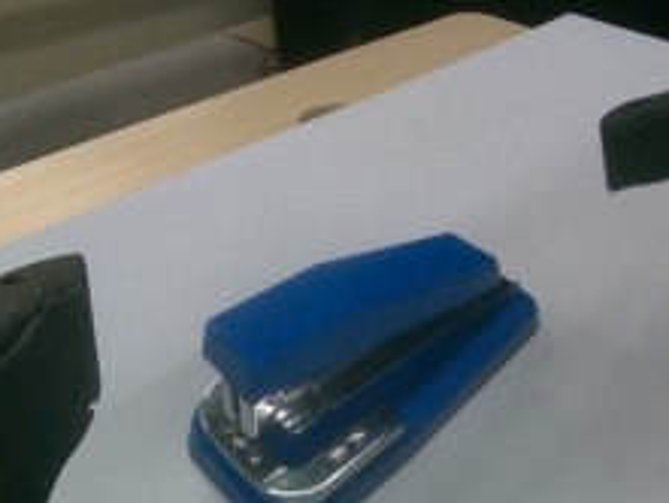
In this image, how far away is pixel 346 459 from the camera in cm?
19.2

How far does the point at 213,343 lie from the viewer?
172 mm

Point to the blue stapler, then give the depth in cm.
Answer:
(364, 371), 20.5 cm

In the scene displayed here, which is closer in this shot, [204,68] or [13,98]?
[13,98]

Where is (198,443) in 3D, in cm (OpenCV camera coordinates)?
(-4.2, 5.9, 20.2)

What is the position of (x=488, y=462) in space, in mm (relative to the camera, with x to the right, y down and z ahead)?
(49, 66, 209)

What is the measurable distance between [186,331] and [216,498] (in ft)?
0.237

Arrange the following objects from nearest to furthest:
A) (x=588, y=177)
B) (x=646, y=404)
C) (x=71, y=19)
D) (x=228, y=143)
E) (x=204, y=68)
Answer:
(x=646, y=404) < (x=588, y=177) < (x=228, y=143) < (x=71, y=19) < (x=204, y=68)

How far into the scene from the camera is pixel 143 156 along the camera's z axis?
15.51 inches

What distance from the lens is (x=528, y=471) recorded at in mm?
207

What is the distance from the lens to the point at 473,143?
366 millimetres

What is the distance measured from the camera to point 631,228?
0.307 meters

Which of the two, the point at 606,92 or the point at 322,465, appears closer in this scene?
the point at 322,465

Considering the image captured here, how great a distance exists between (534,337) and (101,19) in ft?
4.545

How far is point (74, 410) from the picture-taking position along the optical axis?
84 millimetres

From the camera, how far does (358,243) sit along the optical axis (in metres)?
0.295

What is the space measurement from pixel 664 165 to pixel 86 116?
1465 millimetres

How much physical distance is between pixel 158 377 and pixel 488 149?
220 mm
